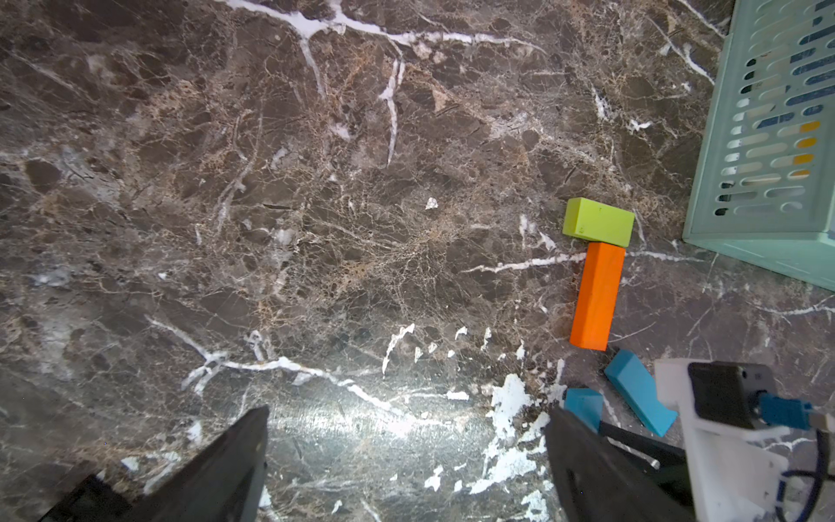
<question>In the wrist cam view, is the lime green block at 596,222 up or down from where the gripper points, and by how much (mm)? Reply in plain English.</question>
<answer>It's 2 millimeters up.</answer>
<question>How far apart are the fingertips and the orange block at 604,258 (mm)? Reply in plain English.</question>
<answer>Around 244 millimeters, I'd say.</answer>
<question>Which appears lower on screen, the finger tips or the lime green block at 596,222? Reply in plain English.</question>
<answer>The finger tips are lower in the photo.</answer>
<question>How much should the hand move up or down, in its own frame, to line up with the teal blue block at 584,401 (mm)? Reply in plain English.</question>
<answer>Go 136 millimeters down.</answer>
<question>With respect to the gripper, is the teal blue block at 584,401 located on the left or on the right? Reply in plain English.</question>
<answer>From what I can see, right.</answer>
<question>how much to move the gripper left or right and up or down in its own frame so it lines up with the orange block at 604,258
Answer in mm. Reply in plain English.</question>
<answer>Move 173 millimeters right and 26 millimeters down.</answer>
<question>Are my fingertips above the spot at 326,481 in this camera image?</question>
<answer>Yes.</answer>
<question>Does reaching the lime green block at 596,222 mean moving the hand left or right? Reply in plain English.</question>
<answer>Easy: right.</answer>
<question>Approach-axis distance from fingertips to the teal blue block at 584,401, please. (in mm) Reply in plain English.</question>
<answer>118 millimeters forward.</answer>
